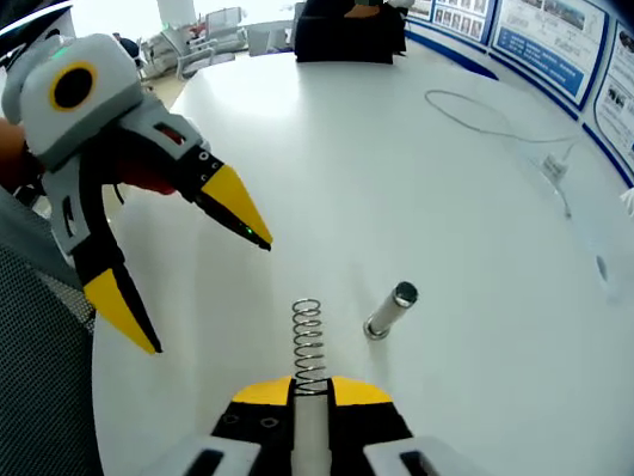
How far is the coil spring at (306, 345) from where the picture was taken? Use cm. Round it. approx. 14 centimeters
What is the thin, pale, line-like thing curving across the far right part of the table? It looks like a white cable.
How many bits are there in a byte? Eight bits
What depth would a depth sensor at the camera report for the point at (385, 274)? Use cm. Round it. approx. 17 centimeters
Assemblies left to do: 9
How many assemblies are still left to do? 9 assemblies
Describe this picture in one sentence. Two grippers with yellow and black fingertips are over a white table, with a metal coil spring at the lower one and a short metal cylinder beside it.
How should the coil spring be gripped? Hold it gently so the coils don't bend or spring away.
